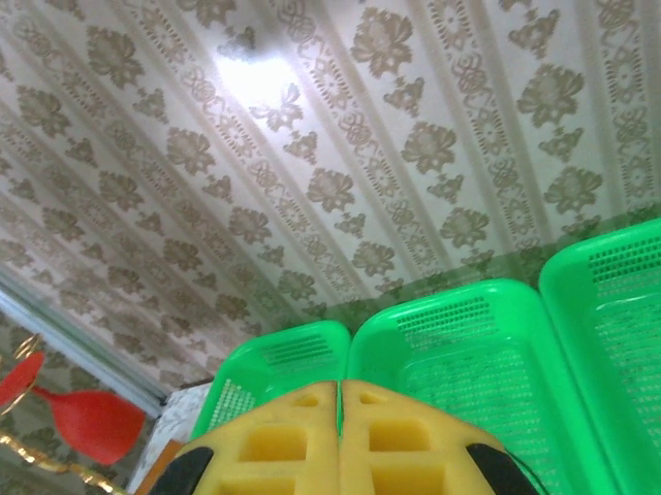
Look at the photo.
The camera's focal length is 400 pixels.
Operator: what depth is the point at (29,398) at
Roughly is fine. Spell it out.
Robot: seventy-three centimetres
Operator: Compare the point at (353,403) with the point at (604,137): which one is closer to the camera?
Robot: the point at (353,403)
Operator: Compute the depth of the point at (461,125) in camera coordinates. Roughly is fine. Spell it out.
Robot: forty-seven centimetres
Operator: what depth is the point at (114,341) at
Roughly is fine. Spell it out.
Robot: eighty-four centimetres
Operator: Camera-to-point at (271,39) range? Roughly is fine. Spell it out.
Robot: forty-four centimetres
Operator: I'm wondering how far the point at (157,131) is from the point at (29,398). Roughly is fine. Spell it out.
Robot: fifty-eight centimetres
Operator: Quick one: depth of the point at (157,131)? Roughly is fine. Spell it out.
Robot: fifty-two centimetres
